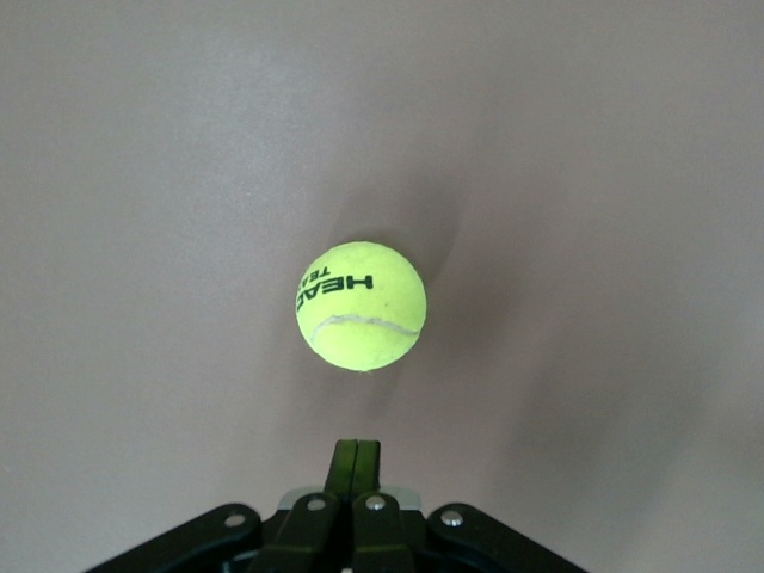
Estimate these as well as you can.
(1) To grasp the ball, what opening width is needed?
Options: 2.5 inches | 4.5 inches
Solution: 2.5 inches
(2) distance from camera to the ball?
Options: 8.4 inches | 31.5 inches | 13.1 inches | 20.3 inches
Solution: 8.4 inches
